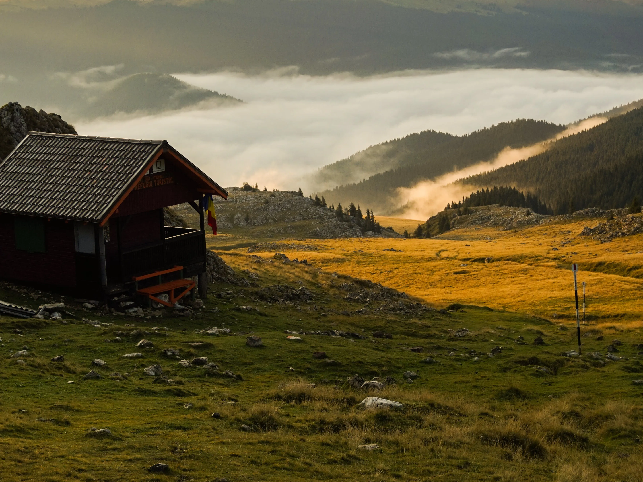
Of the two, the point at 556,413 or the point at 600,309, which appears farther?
the point at 600,309

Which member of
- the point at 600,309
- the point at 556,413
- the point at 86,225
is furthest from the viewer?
the point at 600,309

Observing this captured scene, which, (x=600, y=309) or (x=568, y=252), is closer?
(x=600, y=309)

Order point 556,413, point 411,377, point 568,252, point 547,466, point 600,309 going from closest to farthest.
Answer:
point 547,466, point 556,413, point 411,377, point 600,309, point 568,252

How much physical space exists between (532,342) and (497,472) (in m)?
20.2

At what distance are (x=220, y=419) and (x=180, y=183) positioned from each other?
19104 millimetres

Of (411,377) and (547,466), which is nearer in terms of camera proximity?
(547,466)

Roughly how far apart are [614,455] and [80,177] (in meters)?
23.3

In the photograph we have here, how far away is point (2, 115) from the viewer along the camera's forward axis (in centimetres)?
4231

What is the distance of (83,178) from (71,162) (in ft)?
5.49

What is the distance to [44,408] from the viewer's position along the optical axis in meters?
17.7

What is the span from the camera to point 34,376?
798 inches

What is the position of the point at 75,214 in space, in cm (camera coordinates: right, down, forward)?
(-998, -109, 3020)

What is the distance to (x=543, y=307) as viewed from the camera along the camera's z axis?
166 ft

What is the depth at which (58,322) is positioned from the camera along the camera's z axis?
27625 millimetres

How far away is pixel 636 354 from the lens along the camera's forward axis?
3270 centimetres

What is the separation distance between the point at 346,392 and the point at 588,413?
6573 millimetres

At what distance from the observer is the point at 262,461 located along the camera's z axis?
52.7 feet

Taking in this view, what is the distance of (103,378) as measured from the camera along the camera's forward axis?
69.1 feet

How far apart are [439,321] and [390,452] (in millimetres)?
25969

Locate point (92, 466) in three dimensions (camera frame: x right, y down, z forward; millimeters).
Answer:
(-4373, 4321, 14376)

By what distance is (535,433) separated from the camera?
19600 millimetres

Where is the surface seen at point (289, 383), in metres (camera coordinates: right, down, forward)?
(-0.97, 4.17, 22.47)
